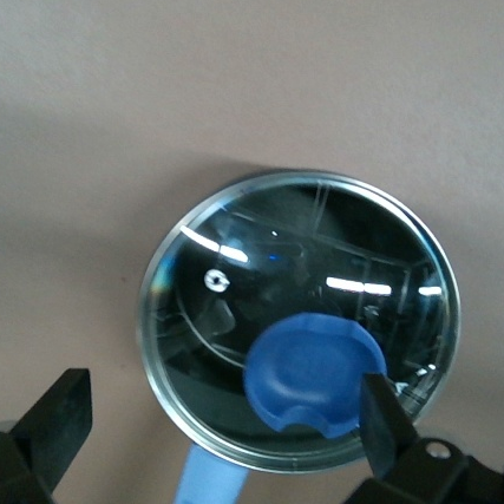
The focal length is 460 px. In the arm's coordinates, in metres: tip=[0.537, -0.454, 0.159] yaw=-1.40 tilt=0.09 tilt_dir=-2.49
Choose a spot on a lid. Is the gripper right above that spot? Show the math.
Lid: at (228, 292)
Where the gripper would land: (229, 306)
Gap right in the picture ~ -0.001 m
Gap up in the picture ~ 0.009 m
Picture right, in the arm's axes = (cos(yaw), sin(yaw)) = (cos(-1.40), sin(-1.40)) = (0.170, -0.985)
Picture up, in the arm's axes = (-sin(yaw), cos(yaw)) = (0.985, 0.170)
Move = gap right * picture right + gap up * picture up = -0.001 * (0.170, -0.985) + 0.009 * (0.985, 0.170) = (0.009, 0.003) m
Goal = tip + move = (0.537, -0.454) + (0.009, 0.003) = (0.546, -0.451) m
Length of the move = sqrt(0.009**2 + 0.003**2) = 0.009 m
Lined up (within 0.02 m)? 0.009 < 0.02, so yes
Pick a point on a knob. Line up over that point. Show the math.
Knob: at (311, 368)
Where the gripper would land: (229, 306)
Gap right in the picture ~ 0.035 m
Gap up in the picture ~ -0.004 m
Picture right, in the arm's axes = (cos(yaw), sin(yaw)) = (cos(-1.40), sin(-1.40)) = (0.170, -0.985)
Picture up, in the arm's axes = (-sin(yaw), cos(yaw)) = (0.985, 0.170)
Move = gap right * picture right + gap up * picture up = 0.035 * (0.170, -0.985) + (-0.004) * (0.985, 0.170) = (0.002, -0.035) m
Goal = tip + move = (0.537, -0.454) + (0.002, -0.035) = (0.539, -0.489) m
Length of the move = sqrt(0.002**2 + (-0.035)**2) = 0.035 m
Already lined up (within 0.02 m)? 0.035 >= 0.02, so no
